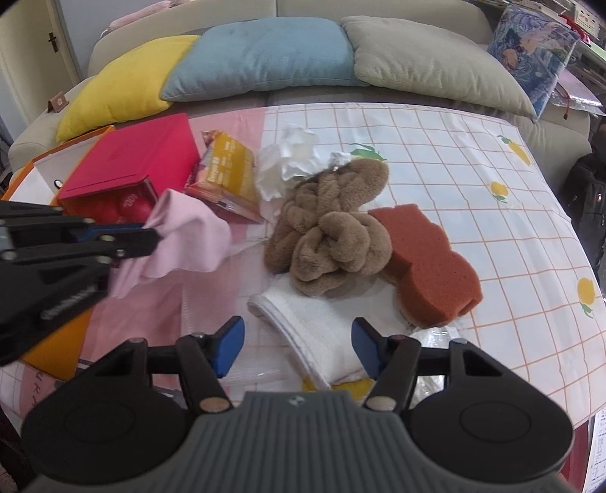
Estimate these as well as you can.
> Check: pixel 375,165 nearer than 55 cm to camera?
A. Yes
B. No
A.
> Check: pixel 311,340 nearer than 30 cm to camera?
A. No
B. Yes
B.
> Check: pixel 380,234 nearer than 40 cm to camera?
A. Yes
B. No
A.
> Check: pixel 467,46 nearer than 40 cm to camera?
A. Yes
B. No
B.
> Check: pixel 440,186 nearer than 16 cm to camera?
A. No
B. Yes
A.
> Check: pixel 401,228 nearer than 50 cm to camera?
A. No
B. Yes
B.
